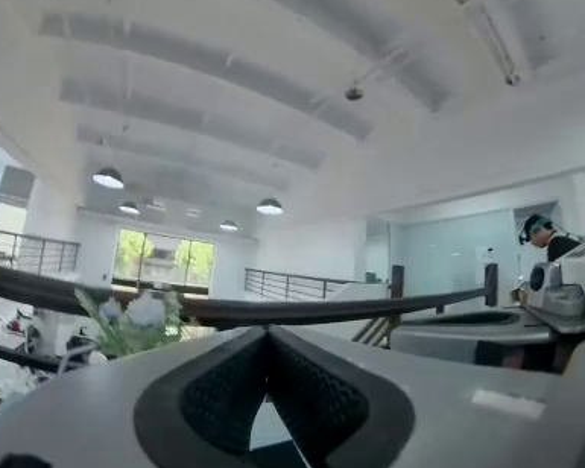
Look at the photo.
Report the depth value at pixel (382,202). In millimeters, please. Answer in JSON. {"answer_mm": 3901}
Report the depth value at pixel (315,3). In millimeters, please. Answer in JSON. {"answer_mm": 1715}
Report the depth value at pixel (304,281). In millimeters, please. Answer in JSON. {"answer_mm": 5372}
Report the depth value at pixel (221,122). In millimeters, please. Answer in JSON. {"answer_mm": 3948}
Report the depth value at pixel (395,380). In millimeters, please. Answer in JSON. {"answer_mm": 61}
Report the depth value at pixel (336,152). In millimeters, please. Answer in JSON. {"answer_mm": 4795}
